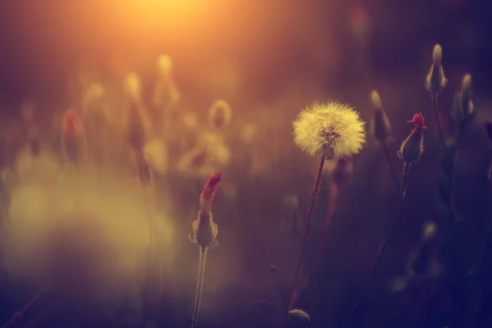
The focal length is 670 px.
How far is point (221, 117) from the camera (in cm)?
41.2
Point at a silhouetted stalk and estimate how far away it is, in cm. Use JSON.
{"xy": [303, 239], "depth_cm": 30.0}
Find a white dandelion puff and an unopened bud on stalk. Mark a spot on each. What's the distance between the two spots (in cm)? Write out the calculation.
White dandelion puff: pixel (330, 130), depth: about 32.2 cm
Unopened bud on stalk: pixel (205, 216), depth: about 31.0 cm
Difference in the image plane: about 7.1 cm
Depth difference = 32.2 - 31.0 = 1.2 cm
Straight-line distance = sqrt(difference in the image plane^2 + depth difference^2) = sqrt(7.1^2 + 1.2^2) = 7.2 cm
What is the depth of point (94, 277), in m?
0.392
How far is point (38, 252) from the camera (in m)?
0.399
